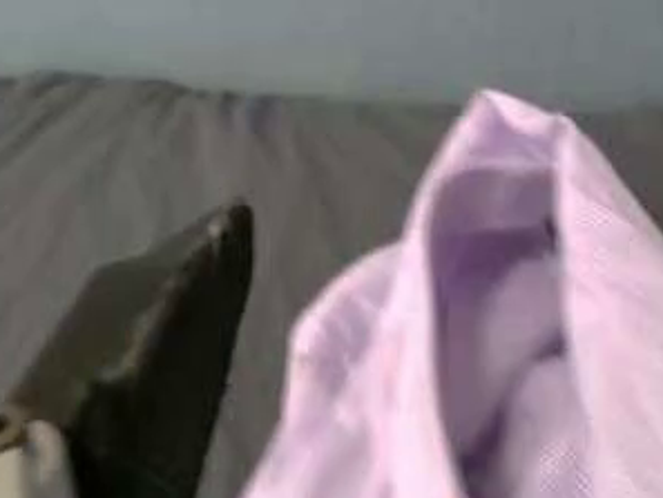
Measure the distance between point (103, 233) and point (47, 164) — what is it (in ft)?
0.49

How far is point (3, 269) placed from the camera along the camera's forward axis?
26.52 inches

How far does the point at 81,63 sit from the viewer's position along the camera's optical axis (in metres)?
0.90

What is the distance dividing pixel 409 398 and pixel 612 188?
123mm

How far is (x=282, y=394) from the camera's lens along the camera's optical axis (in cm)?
47.5

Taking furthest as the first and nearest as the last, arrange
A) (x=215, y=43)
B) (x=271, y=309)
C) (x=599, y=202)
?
(x=215, y=43), (x=271, y=309), (x=599, y=202)

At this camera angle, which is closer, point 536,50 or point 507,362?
point 507,362

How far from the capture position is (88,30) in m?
0.86

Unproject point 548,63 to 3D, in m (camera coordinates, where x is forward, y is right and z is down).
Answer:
(0.570, 0.175, -0.113)

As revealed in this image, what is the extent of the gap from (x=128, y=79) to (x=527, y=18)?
0.47 meters

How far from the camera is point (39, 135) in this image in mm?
813

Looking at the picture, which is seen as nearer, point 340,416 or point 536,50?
point 340,416

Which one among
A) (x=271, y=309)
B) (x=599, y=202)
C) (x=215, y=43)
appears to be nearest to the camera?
(x=599, y=202)

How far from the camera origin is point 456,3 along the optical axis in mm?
587

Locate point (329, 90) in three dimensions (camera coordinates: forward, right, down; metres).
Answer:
(0.715, -0.001, -0.116)

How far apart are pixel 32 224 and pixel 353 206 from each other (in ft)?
1.05

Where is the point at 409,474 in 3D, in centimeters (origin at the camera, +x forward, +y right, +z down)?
(32.5, 3.6, 7.6)

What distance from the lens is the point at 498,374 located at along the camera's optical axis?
1.148 feet

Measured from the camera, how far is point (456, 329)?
374mm

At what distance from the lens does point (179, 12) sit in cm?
76.6

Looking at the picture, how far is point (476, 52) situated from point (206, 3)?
28.5cm

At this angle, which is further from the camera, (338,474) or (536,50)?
(536,50)
